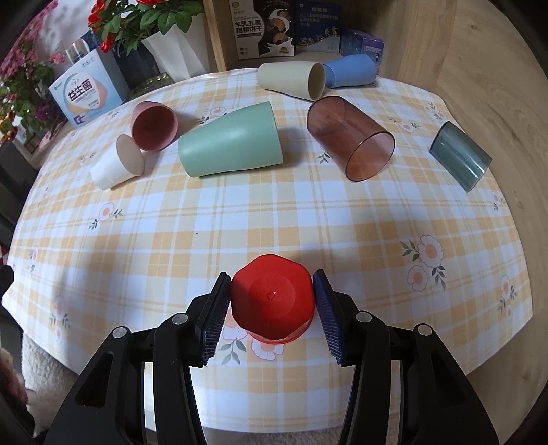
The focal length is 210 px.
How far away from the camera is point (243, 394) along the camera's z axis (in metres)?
0.14

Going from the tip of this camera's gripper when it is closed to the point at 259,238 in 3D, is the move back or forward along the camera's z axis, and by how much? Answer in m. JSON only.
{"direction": "forward", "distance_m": 0.072}

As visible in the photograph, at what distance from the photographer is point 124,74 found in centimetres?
43.3

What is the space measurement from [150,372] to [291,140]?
315 mm

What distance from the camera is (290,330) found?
3.89 inches

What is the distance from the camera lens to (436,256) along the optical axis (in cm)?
17.8

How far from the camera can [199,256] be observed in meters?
0.20

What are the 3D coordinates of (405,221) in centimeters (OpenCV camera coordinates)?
(14.8, -0.6, 19.9)

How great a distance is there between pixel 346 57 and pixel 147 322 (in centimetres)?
52.1

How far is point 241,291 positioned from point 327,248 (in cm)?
10.9

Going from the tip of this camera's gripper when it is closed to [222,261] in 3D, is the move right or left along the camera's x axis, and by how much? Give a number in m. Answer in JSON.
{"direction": "left", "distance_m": 0.046}

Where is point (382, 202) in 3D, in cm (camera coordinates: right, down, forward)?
(12.4, -2.8, 21.2)

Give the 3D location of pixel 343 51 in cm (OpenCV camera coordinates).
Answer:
(24.0, -57.5, 48.2)

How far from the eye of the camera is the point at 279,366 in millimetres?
147

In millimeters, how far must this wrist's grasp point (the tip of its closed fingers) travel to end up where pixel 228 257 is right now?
77

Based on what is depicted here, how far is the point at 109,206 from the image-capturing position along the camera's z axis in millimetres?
236

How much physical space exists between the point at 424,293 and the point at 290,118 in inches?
11.30

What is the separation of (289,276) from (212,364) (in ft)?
0.38

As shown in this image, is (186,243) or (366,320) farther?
(186,243)

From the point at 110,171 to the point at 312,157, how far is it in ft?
0.86

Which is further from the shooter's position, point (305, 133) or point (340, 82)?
point (340, 82)

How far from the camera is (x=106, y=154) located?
8.03 inches

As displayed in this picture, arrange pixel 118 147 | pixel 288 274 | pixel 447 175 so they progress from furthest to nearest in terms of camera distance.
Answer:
pixel 447 175
pixel 118 147
pixel 288 274

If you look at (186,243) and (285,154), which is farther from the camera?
(285,154)

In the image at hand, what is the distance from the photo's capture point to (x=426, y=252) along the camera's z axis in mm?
181

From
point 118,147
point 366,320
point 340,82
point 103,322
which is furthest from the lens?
point 340,82

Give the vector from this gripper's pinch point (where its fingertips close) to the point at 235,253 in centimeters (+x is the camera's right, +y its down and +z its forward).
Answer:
(-3.4, -1.2, 6.6)
